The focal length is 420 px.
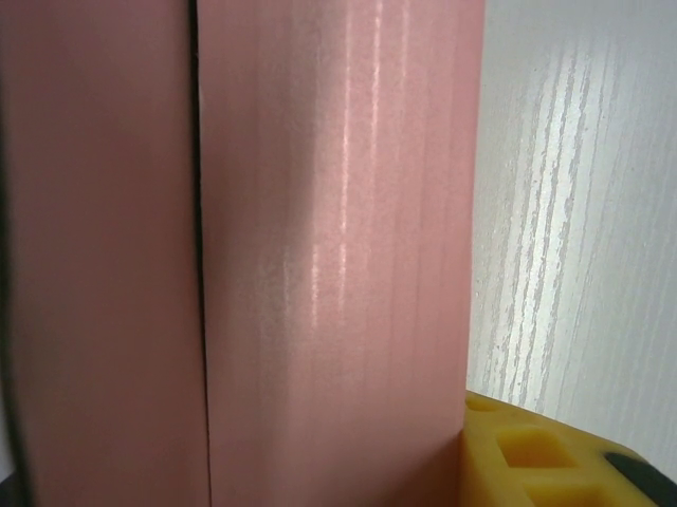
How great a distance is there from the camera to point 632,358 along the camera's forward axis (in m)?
0.162

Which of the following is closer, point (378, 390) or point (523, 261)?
point (378, 390)

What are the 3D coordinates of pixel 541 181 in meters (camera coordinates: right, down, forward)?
(0.078, -0.027, 0.156)

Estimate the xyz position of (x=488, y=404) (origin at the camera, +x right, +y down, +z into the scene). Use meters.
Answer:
(0.030, 0.029, 0.080)

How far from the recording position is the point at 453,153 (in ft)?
0.200

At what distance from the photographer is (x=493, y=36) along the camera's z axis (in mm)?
152

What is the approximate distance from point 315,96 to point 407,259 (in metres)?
0.026

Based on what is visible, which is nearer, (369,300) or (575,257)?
(369,300)

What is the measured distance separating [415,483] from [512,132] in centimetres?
13.3

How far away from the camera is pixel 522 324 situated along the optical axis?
161 mm

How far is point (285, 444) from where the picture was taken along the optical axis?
0.062 metres

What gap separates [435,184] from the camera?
6.1 cm

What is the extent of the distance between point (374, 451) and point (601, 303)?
13.7 centimetres

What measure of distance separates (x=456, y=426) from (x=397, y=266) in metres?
0.028

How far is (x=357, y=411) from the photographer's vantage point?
0.205 ft

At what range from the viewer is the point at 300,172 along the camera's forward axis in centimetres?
5.6
